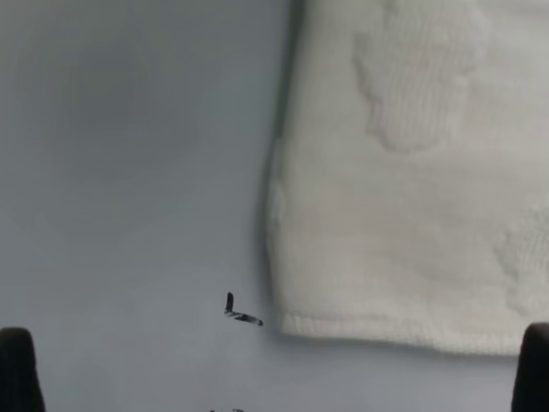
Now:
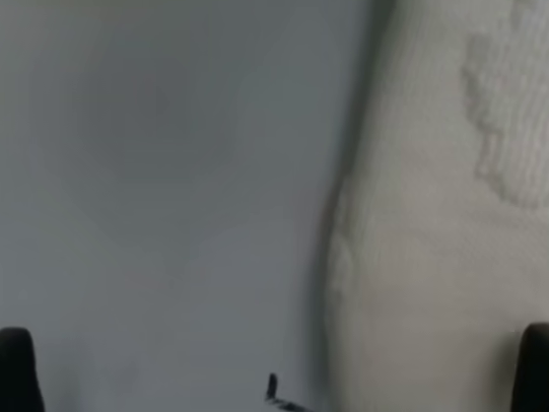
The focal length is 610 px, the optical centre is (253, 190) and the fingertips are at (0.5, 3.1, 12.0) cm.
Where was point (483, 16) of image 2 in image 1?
[364, 20]
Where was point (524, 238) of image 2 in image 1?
[402, 175]
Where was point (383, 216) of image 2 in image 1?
[305, 163]
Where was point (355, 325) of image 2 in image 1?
[289, 243]
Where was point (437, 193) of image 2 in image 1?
[341, 144]
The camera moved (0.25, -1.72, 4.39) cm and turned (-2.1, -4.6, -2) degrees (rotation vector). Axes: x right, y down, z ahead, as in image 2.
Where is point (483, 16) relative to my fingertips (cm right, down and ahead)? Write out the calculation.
Same point in image 1: (364, 20)
Lens distortion: small
With the camera's turn undone = (364, 20) rotated by (2.1, 4.6, 2) degrees = (423, -3)
Shift in x = 423 - 483 = -60 px
Pixels from centre = 423 - 253 = 170 px
Depth = (focal length × move right - pixels from centre × move ahead) / shift = (610 × 0.25 - 170 × 4.39) / (-60) = (152.5 - 746.3) / (-60) = -593.8 / (-60) = 9.9 cm
Right of the camera = (x - centre x) × depth / focal length = (483 - 253) × 9.9 / 610 = 3.7 cm
Down from the camera = (y - centre y) × depth / focal length = (16 - 190) × 9.9 / 610 = -2.8 cm
From the fingertips = (right, down, depth) - fingertips = (3.7, -2.8, 9.9) - (0.5, 3.1, 12.0) = (3.2, -5.9, -2.1) cm
If I closed now, would that point be between the fingertips? no
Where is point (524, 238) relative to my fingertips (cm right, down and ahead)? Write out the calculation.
Same point in image 1: (402, 175)
Lens distortion: small
With the camera's turn undone = (402, 175) rotated by (2.1, 4.6, 2) degrees = (456, 158)
Shift in y = 158 - 238 = -80 px
Pixels from centre = 158 - 190 = -32 px
Depth = (focal length × move down - pixels from centre × move ahead) / shift = (610 × (-1.72) - (-32) × 4.39) / (-80) = (-1049.2 - (-140.48)) / (-80) = -908.72 / (-80) = 11.4 cm
Right of the camera = (x - centre x) × depth / focal length = (524 - 253) × 11.4 / 610 = 5.1 cm
Down from the camera = (y - centre y) × depth / focal length = (238 - 190) × 11.4 / 610 = 0.9 cm
From the fingertips = (right, down, depth) - fingertips = (5.1, 0.9, 11.4) - (0.5, 3.1, 12.0) = (4.6, -2.2, -0.6) cm
If I closed now, would that point be between the fingertips? no
